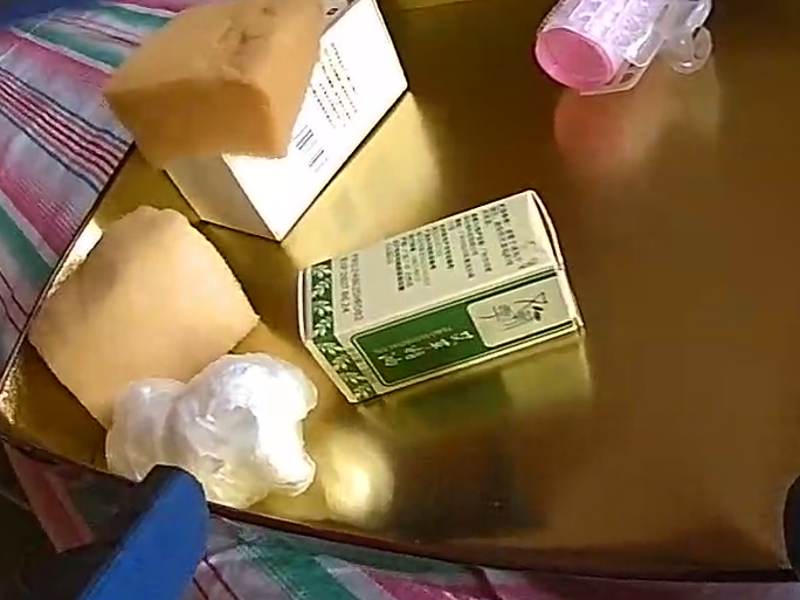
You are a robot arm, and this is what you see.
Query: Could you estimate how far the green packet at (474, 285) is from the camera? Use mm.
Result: Roughly 186 mm.
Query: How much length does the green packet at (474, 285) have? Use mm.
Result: 72 mm, roughly.
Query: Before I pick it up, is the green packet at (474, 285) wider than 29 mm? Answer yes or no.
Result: Yes
